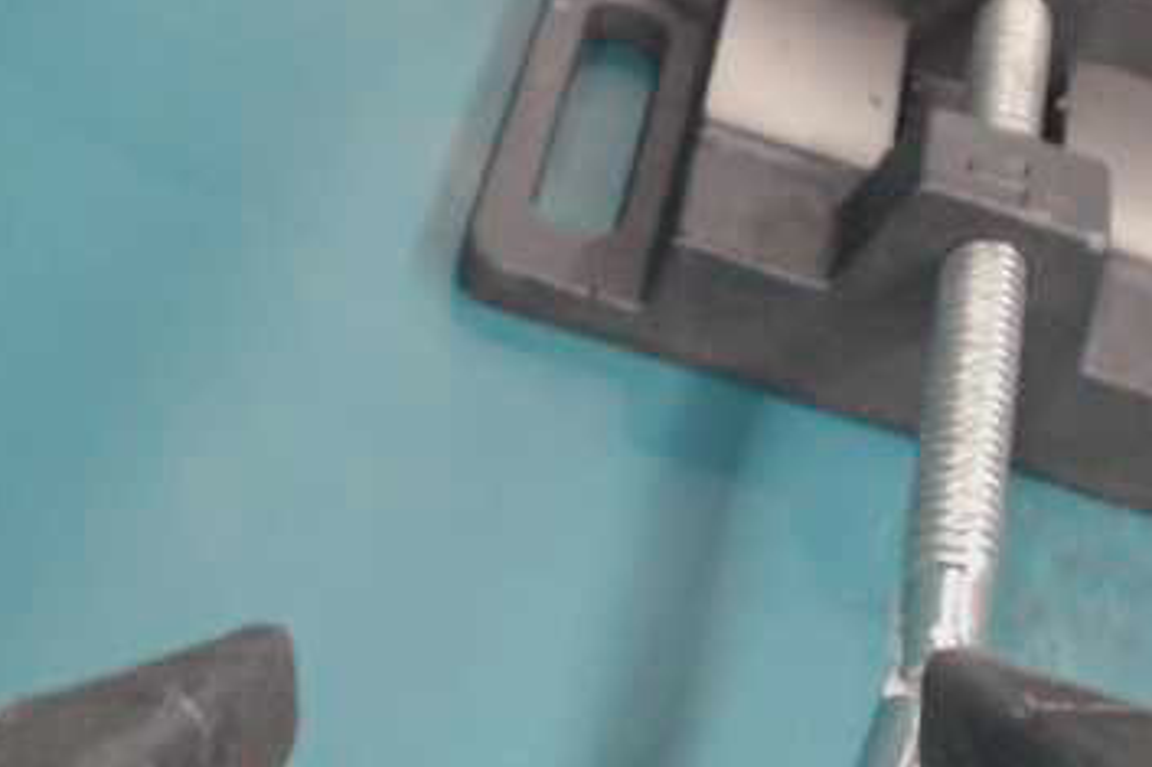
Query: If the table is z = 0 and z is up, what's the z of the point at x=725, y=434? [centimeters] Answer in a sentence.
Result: It's 0.0 cm up.
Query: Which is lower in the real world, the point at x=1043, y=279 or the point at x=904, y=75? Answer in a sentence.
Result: It's the point at x=904, y=75.
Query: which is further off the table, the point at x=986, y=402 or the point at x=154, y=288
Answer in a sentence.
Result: The point at x=986, y=402 is higher.
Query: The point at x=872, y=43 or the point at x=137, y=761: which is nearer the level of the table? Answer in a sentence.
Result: It's the point at x=872, y=43.
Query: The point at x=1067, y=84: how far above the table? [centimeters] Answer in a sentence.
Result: Its height is 2.7 cm.
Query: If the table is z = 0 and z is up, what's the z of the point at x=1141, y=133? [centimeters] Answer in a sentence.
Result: It's 2.8 cm up.
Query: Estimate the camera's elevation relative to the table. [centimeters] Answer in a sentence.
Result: The camera is at 25.0 cm.
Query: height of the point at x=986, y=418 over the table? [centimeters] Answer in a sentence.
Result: Its height is 4.4 cm.
